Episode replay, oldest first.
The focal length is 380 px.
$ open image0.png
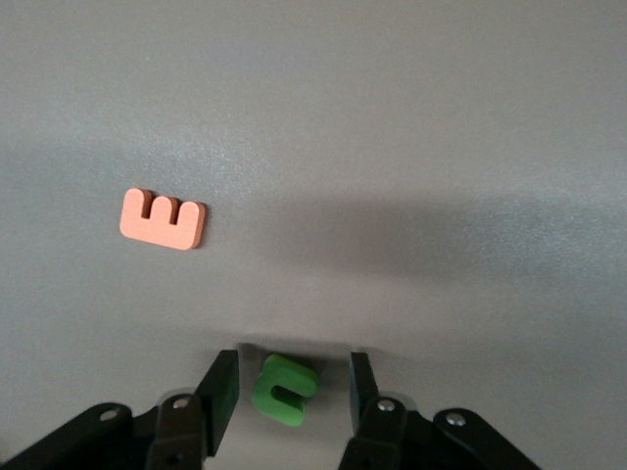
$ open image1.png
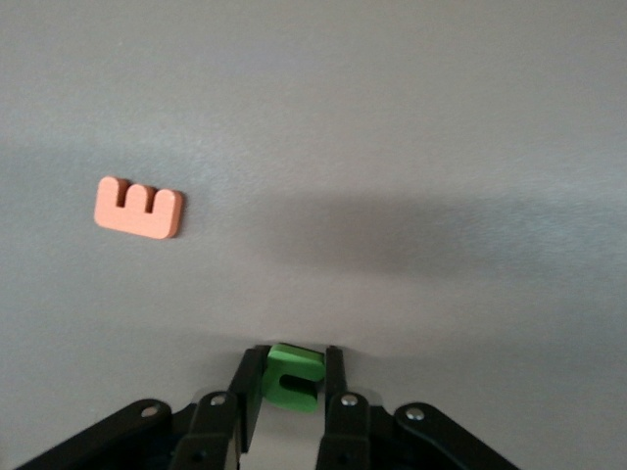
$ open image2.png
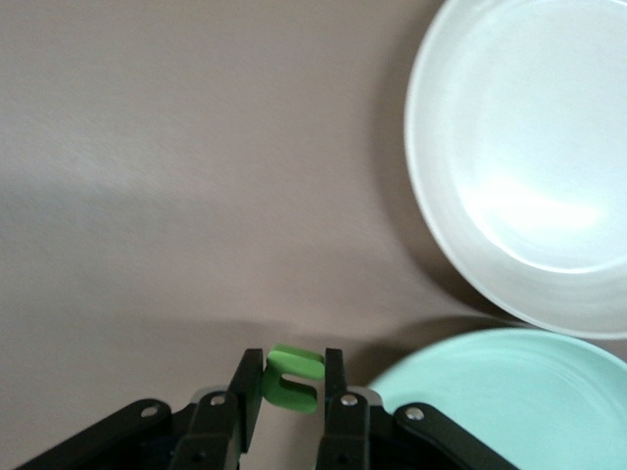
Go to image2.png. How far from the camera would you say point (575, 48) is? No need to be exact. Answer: 20 centimeters
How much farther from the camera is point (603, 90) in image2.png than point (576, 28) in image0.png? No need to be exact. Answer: 5 centimeters
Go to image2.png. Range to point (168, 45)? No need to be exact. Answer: 19 centimeters
